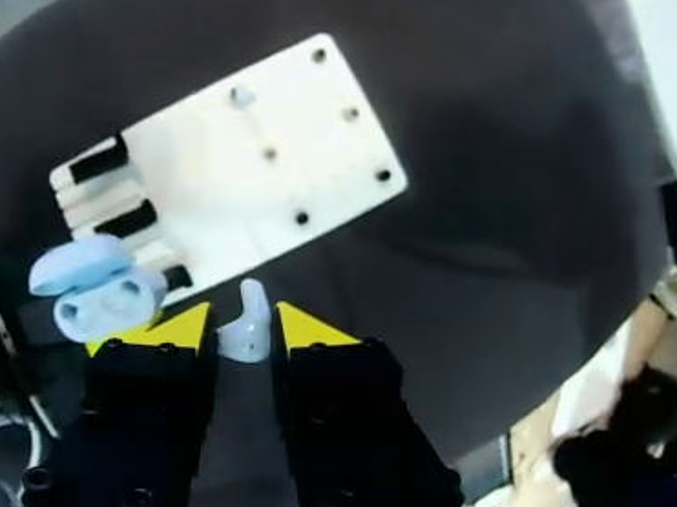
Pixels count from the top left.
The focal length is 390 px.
point [453, 296] camera depth ... 36.7 cm
Distance (point [55, 108], the open case at pixel [104, 292]) ... 27.0 cm
3D distance between point [316, 236] and point [453, 296] ... 14.9 cm
deeper object, point [278, 95] vs point [302, 354] ... point [278, 95]
